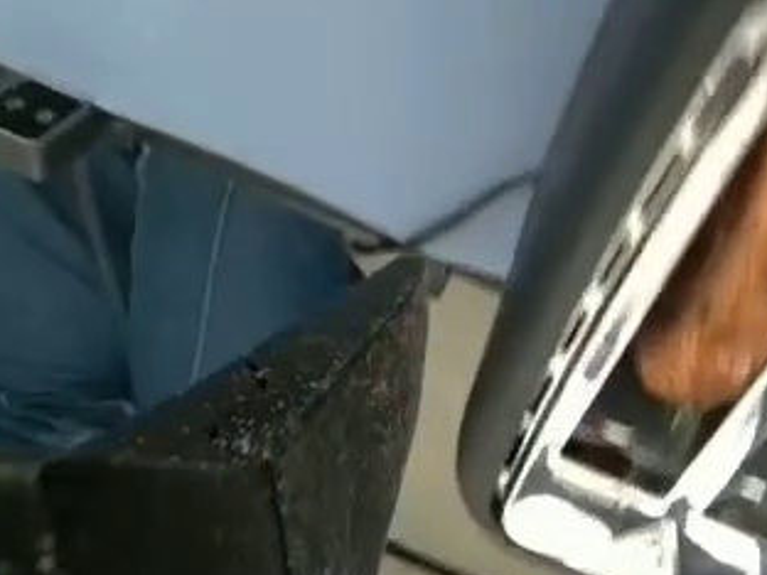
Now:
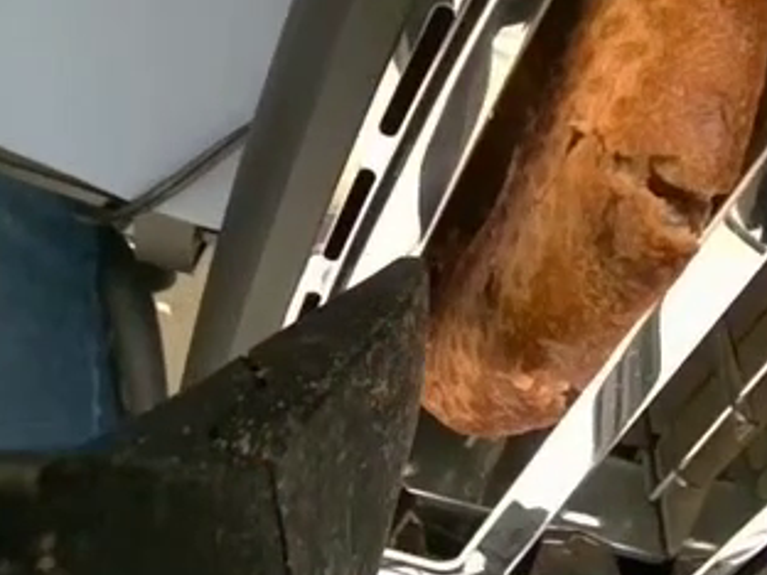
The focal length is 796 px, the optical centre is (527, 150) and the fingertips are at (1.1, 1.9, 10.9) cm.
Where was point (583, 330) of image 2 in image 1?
[753, 341]
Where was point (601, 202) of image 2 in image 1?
out of view
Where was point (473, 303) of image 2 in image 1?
[694, 317]
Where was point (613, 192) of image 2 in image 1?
out of view
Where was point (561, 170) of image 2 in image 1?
[750, 239]
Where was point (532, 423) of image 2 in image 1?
[725, 396]
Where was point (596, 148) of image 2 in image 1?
out of view
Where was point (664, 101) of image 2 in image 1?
out of view
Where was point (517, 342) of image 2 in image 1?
[720, 341]
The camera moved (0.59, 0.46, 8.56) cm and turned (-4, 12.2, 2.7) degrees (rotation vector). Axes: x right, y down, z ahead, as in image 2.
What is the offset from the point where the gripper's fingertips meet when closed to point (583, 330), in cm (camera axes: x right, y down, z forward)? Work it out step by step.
Match in image 1: (753, 341)
Lens distortion: small
With the camera's turn undone = (753, 341) rotated by (4, -12.2, -2.7) degrees = (583, 271)
Disparity in y = 271 - 330 = -59 px
Pixels from centre = 271 - 150 = 121 px
Depth = (focal length · move down - pixels from centre · move ahead) / disparity = (796 · 0.46 - 121 · 8.56) / (-59) = (366.16 - 1035.76) / (-59) = -669.6 / (-59) = 11.3 cm
Right of the camera = (x - centre x) · depth / focal length = (583 - 527) · 11.3 / 796 = 0.8 cm
Down from the camera = (y - centre y) · depth / focal length = (330 - 150) · 11.3 / 796 = 2.6 cm
Offset = (right, down, depth) - fingertips = (0.8, 2.6, 11.3) - (1.1, 1.9, 10.9) = (-0.3, 0.7, 0.4) cm
Between the fingers? yes
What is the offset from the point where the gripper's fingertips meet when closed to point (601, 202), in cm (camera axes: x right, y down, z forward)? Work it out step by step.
Match in image 1: out of view, so can't triangulate
Depth by eye ≈ 10.4 cm
Right of the camera = (x - centre x) · depth / focal length = (601 - 527) · 10.4 / 796 = 1.0 cm
Down from the camera = (y - centre y) · depth / focal length = (202 - 150) · 10.4 / 796 = 0.7 cm
Offset = (right, down, depth) - fingertips = (1.0, 0.7, 10.4) - (1.1, 1.9, 10.9) = (-0.1, -1.2, -0.5) cm
Between the fingers? maybe
